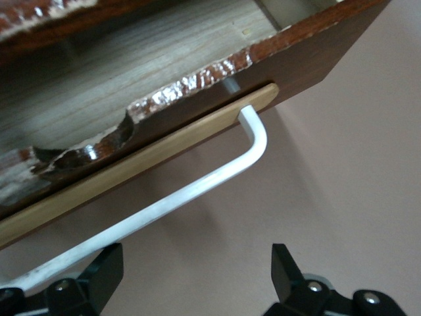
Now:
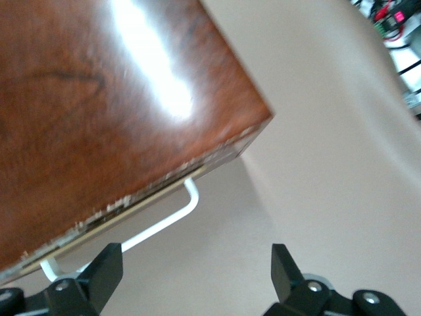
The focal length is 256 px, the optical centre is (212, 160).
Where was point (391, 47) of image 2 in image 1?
out of view
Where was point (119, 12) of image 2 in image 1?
out of view
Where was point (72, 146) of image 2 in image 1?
out of view
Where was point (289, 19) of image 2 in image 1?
out of view
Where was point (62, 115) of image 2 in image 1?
out of view
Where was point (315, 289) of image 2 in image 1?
on the gripper
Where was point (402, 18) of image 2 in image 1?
out of view
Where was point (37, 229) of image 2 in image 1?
out of view
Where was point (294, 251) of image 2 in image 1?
[351, 225]
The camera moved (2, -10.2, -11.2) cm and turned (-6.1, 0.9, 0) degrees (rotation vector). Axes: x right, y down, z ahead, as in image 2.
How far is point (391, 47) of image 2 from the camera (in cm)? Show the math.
In image 1: out of view, so can't triangulate
Depth: about 47.1 cm
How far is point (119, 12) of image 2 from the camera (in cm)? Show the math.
In image 1: out of view, so can't triangulate
Depth: about 22.5 cm
